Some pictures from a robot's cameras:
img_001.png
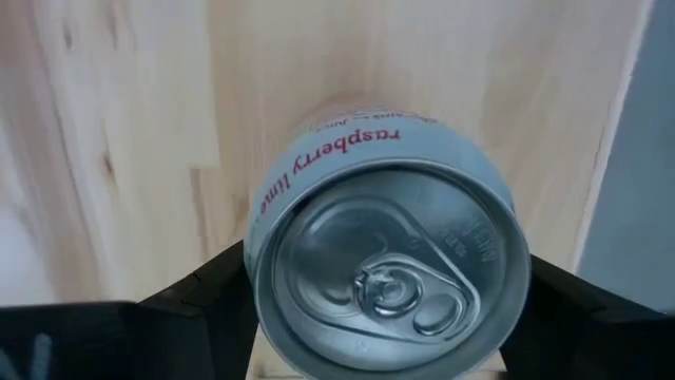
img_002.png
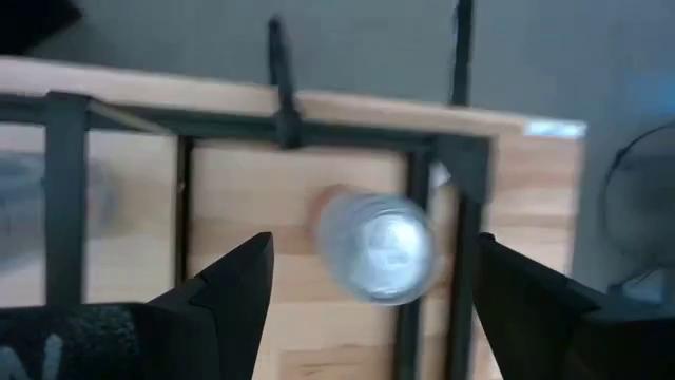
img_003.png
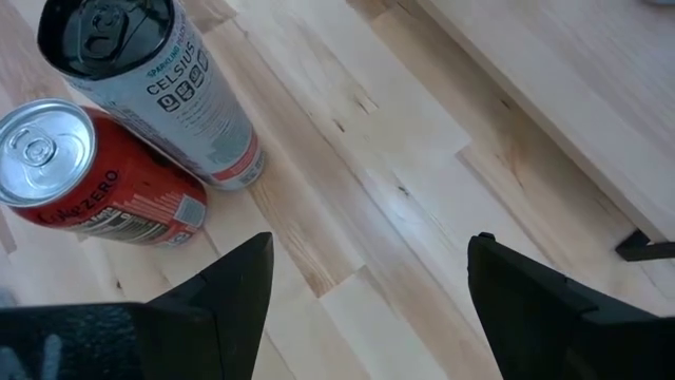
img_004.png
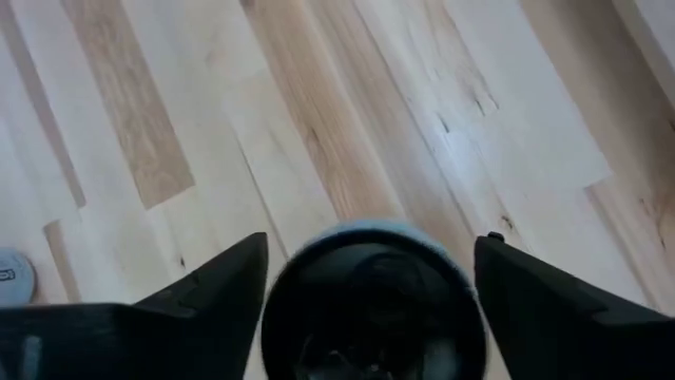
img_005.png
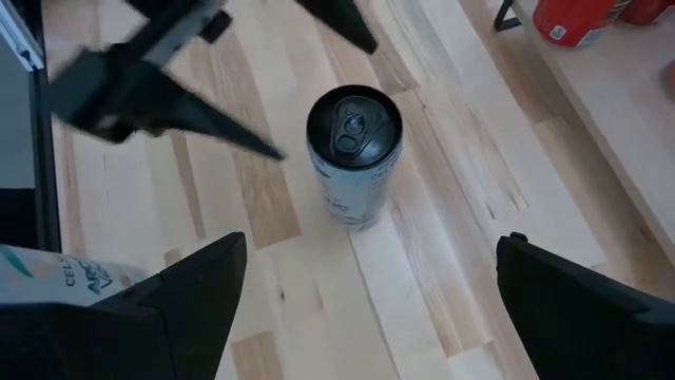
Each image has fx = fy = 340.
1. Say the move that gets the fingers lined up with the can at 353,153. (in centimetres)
Left 0 centimetres, up 1 centimetre
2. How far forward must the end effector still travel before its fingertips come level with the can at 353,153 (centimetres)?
8 centimetres
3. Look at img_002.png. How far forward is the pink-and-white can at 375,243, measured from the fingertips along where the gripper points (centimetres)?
7 centimetres
